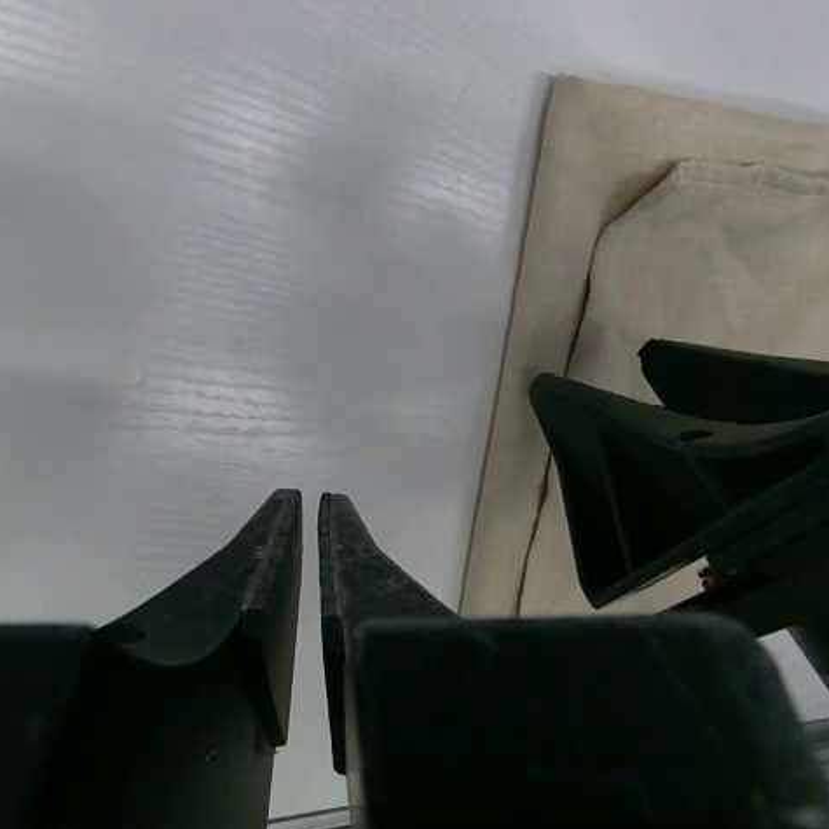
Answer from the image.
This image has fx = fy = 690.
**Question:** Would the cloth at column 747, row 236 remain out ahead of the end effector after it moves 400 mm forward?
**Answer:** no

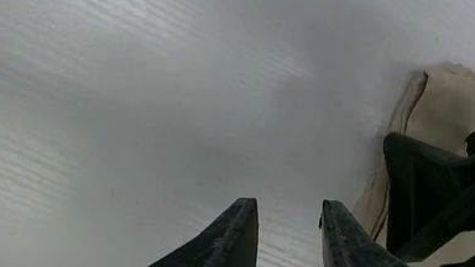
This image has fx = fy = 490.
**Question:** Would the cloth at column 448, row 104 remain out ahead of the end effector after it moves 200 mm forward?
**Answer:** no

